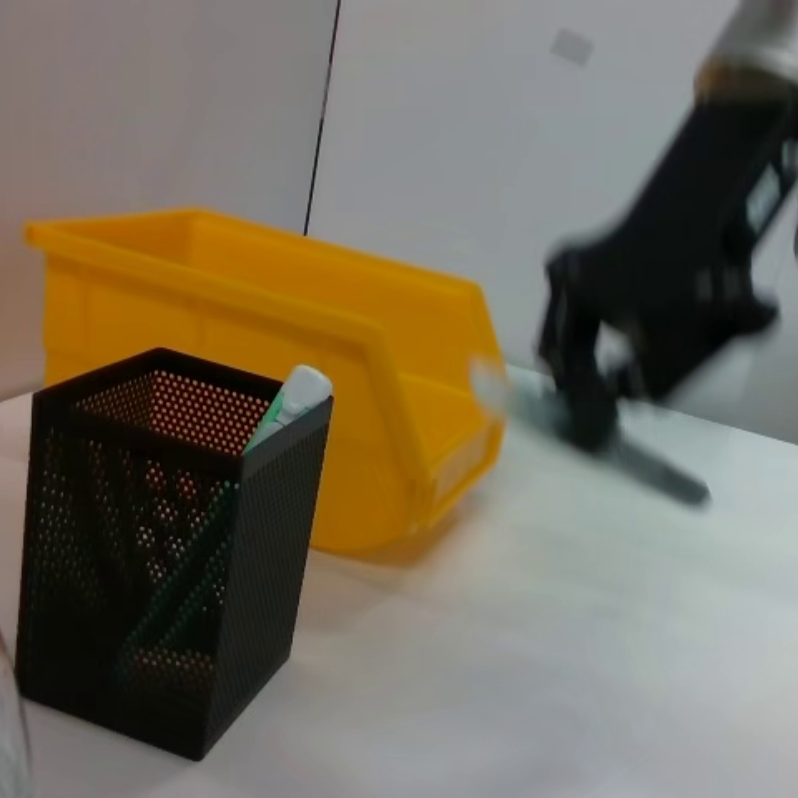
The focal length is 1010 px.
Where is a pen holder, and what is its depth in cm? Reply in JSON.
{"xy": [163, 557], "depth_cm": 31.2}
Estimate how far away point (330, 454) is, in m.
0.458
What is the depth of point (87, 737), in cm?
33.0
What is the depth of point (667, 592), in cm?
51.3
